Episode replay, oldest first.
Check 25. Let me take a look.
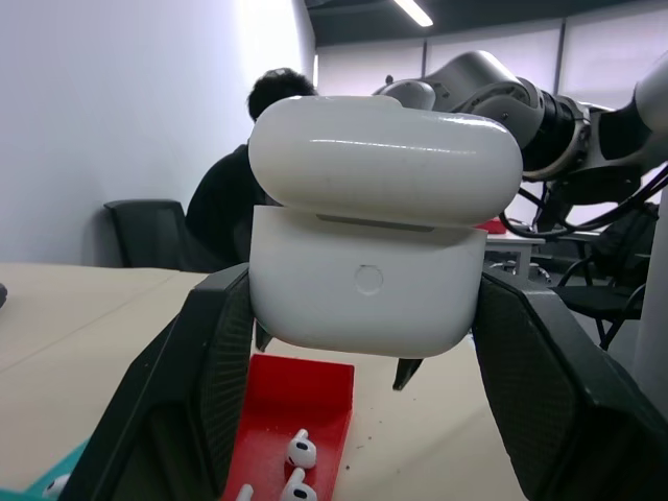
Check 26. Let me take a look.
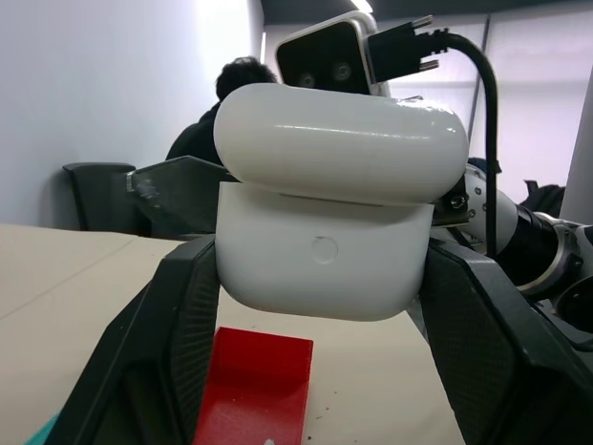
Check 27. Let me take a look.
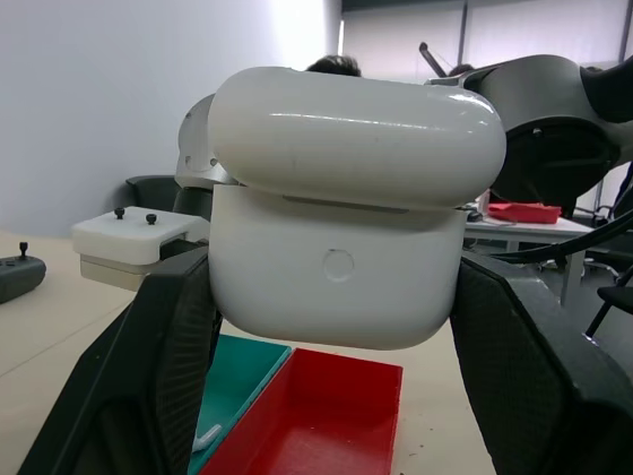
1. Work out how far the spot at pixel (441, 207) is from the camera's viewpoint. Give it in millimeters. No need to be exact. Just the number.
80
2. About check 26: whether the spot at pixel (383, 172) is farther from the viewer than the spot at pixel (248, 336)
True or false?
false
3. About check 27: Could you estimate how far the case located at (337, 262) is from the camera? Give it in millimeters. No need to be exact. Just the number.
86
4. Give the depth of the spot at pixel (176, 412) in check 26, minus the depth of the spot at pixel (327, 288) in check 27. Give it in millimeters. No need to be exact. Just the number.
-22
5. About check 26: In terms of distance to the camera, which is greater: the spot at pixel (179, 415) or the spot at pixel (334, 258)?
spot at pixel (334, 258)
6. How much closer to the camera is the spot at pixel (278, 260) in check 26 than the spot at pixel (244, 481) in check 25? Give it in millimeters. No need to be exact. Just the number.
150
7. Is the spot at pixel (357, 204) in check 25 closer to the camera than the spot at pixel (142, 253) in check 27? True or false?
true
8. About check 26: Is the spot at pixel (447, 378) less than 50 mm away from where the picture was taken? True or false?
false
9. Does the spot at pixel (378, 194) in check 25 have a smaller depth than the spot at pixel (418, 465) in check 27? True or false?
true
